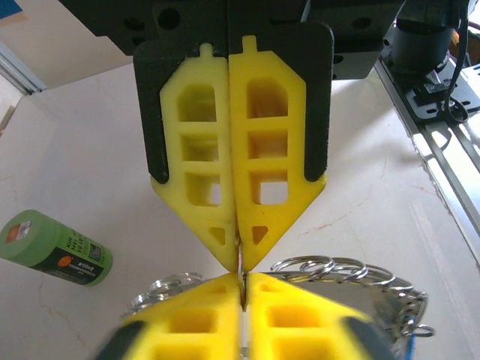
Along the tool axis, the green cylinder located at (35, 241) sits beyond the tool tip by 15 centimeters.
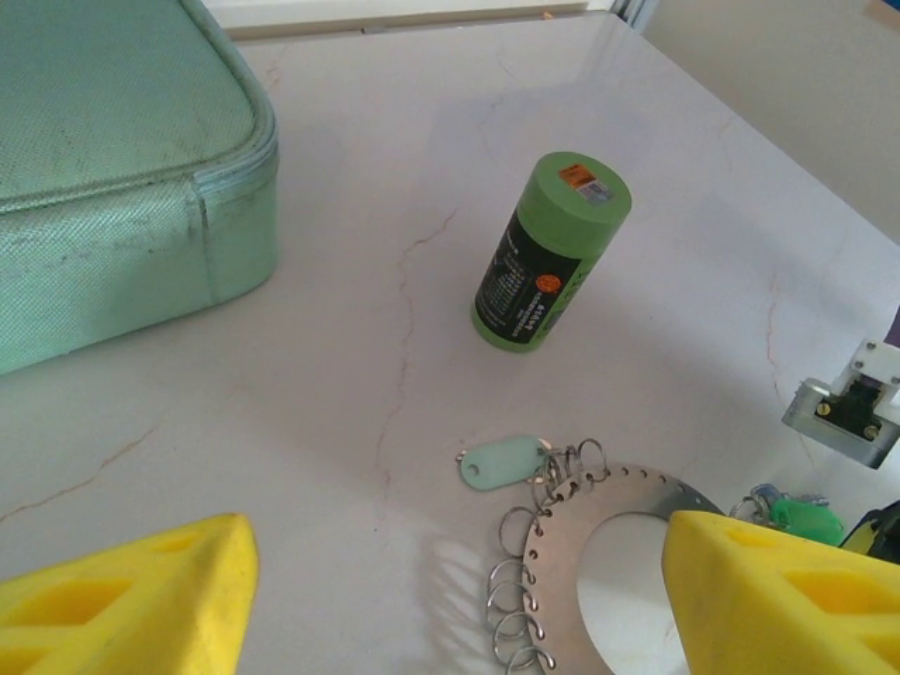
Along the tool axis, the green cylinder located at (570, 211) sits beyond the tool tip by 18 centimeters.
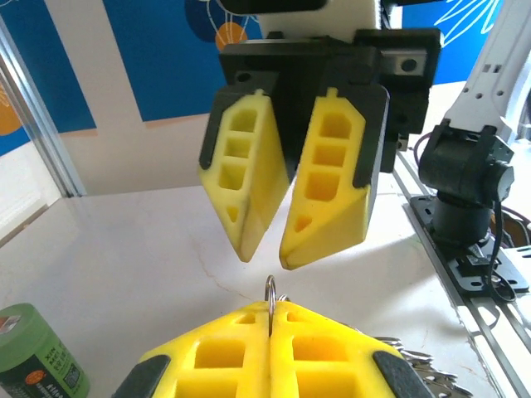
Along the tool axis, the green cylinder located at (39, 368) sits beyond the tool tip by 11 centimeters.
